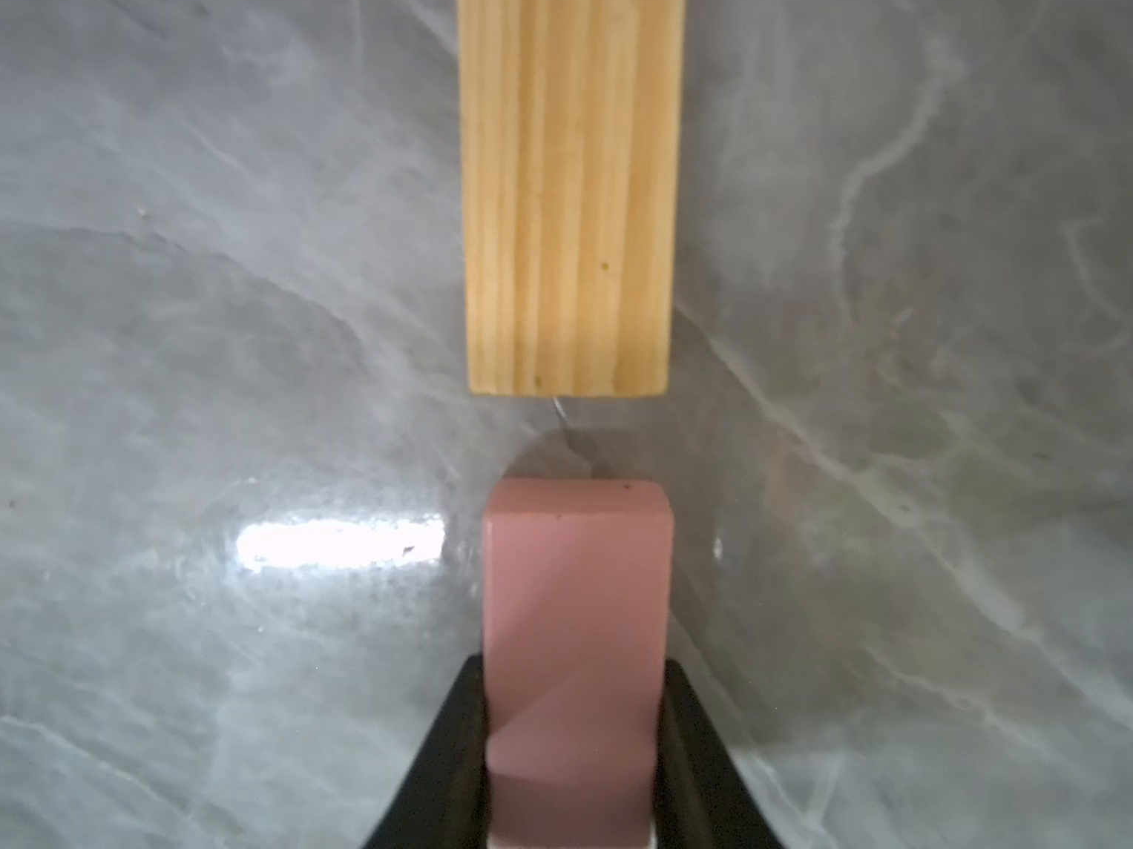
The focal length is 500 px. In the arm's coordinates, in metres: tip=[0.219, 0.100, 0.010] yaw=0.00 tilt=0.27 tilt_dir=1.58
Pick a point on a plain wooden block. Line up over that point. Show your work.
Plain wooden block: pixel (567, 184)
Going straight down, the gripper lands at: (579, 688)
Error right in the picture: about -0.002 m
Error up in the picture: about 0.082 m
Picture right, in the arm's axes = (cos(yaw), sin(yaw)) = (cos(0.00), sin(0.00)) = (1.000, 0.000)
Picture up, in the arm's axes = (-sin(yaw), cos(yaw)) = (0.000, 1.000)
Move = error right * picture right + error up * picture up = -0.002 * (1.000, 0.000) + 0.082 * (0.000, 1.000) = (-0.002, 0.082) m
Target = tip + move = (0.219, 0.100) + (-0.002, 0.082) = (0.217, 0.182) m
Length of the move = sqrt((-0.002)^2 + 0.082^2) = 0.082 m
Lined up to begin with (within 0.02 m)? 0.082 >= 0.02, so no
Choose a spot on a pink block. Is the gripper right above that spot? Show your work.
Pink block: pixel (573, 561)
Going straight down, the gripper lands at: (579, 688)
Error right in the picture: about -0.001 m
Error up in the picture: about 0.030 m
Picture right, in the arm's axes = (cos(yaw), sin(yaw)) = (cos(0.00), sin(0.00)) = (1.000, 0.000)
Picture up, in the arm's axes = (-sin(yaw), cos(yaw)) = (0.000, 1.000)
Move = error right * picture right + error up * picture up = -0.001 * (1.000, 0.000) + 0.030 * (0.000, 1.000) = (-0.001, 0.030) m
Target = tip + move = (0.219, 0.100) + (-0.001, 0.030) = (0.218, 0.130) m
Length of the move = sqrt((-0.001)^2 + 0.030^2) = 0.030 m
Lined up (within 0.02 m)? 0.030 >= 0.02, so no
